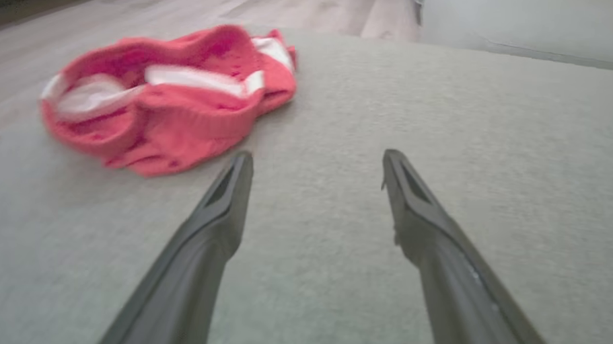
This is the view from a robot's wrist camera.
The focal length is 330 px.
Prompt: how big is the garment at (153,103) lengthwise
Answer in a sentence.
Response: A ruler laid along the garment at (153,103) would read about 159 millimetres.

